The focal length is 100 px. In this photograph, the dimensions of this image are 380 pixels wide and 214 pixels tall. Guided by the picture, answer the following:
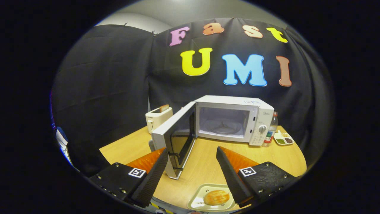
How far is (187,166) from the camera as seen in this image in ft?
1.068

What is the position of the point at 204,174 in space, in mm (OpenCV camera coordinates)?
(45, 265, 283)

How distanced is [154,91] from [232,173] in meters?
1.098

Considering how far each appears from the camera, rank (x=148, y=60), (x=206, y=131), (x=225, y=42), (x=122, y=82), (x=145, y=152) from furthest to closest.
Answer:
(x=148, y=60)
(x=122, y=82)
(x=225, y=42)
(x=206, y=131)
(x=145, y=152)

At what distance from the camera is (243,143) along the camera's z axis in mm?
446

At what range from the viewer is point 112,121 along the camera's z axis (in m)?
0.683

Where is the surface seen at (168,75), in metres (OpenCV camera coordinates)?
(-0.243, -0.409, 0.908)

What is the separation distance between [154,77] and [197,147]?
0.939 meters

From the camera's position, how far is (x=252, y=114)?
15.43 inches

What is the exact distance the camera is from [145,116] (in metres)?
1.038

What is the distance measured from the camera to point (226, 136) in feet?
1.571

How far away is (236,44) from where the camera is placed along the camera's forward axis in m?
0.565

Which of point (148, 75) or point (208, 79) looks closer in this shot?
point (208, 79)

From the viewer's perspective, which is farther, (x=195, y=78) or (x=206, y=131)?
(x=195, y=78)

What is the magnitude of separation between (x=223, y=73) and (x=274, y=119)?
552 mm

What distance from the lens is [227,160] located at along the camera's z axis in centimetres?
9.9

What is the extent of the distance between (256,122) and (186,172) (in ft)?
1.255

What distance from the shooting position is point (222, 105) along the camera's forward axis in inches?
17.32

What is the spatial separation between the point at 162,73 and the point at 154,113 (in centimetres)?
58.9

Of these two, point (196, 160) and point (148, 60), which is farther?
point (148, 60)

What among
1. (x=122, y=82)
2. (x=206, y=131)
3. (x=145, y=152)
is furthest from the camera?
(x=122, y=82)

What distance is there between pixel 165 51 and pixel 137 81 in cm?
49.5

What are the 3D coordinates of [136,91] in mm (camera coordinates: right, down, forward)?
(-594, -228, 889)
